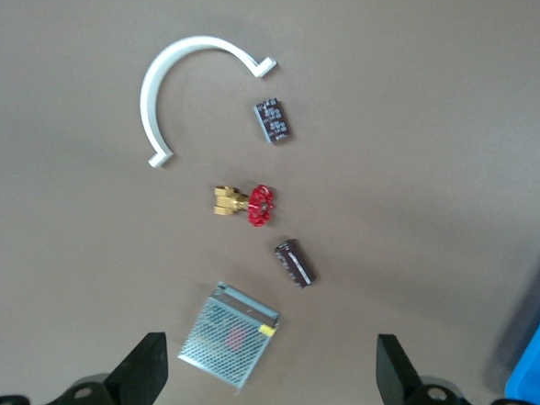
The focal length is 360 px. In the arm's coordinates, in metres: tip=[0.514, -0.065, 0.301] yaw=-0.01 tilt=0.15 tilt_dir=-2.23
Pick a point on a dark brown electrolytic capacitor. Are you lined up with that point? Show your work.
Dark brown electrolytic capacitor: pixel (289, 253)
Spot straight below the gripper: (308, 216)
Offset right in the picture ≈ -0.024 m
Offset up in the picture ≈ -0.046 m
Picture right, in the arm's axes = (cos(yaw), sin(yaw)) = (cos(-0.01), sin(-0.01)) = (1.000, -0.010)
Picture up, in the arm's axes = (-sin(yaw), cos(yaw)) = (0.010, 1.000)
Move = offset right × picture right + offset up × picture up = -0.024 × (1.000, -0.010) + (-0.046) × (0.010, 1.000) = (-0.024, -0.046) m
New position = tip + move = (0.514, -0.065) + (-0.024, -0.046) = (0.490, -0.111) m
Distance to move = √((-0.024)² + (-0.046)²) = 0.052 m
Lined up (within 0.02 m)? 0.052 ≥ 0.02, so no
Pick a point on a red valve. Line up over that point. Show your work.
Red valve: pixel (261, 196)
Spot straight below the gripper: (308, 216)
Offset right in the picture ≈ -0.054 m
Offset up in the picture ≈ 0.031 m
Picture right, in the arm's axes = (cos(yaw), sin(yaw)) = (cos(-0.01), sin(-0.01)) = (1.000, -0.010)
Picture up, in the arm's axes = (-sin(yaw), cos(yaw)) = (0.010, 1.000)
Move = offset right × picture right + offset up × picture up = -0.054 × (1.000, -0.010) + 0.031 × (0.010, 1.000) = (-0.054, 0.032) m
New position = tip + move = (0.514, -0.065) + (-0.054, 0.032) = (0.460, -0.033) m
Distance to move = √((-0.054)² + 0.032²) = 0.063 m
Lined up before the move (within 0.02 m)? 0.063 ≥ 0.02, so no
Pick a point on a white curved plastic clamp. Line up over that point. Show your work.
White curved plastic clamp: pixel (187, 45)
Spot straight below the gripper: (308, 216)
Offset right in the picture ≈ -0.137 m
Offset up in the picture ≈ 0.210 m
Picture right, in the arm's axes = (cos(yaw), sin(yaw)) = (cos(-0.01), sin(-0.01)) = (1.000, -0.010)
Picture up, in the arm's axes = (-sin(yaw), cos(yaw)) = (0.010, 1.000)
Move = offset right × picture right + offset up × picture up = -0.137 × (1.000, -0.010) + 0.210 × (0.010, 1.000) = (-0.135, 0.211) m
New position = tip + move = (0.514, -0.065) + (-0.135, 0.211) = (0.379, 0.146) m
Distance to move = √((-0.135)² + 0.211²) = 0.250 m
Lined up before the move (within 0.02 m)? 0.250 ≥ 0.02, so no
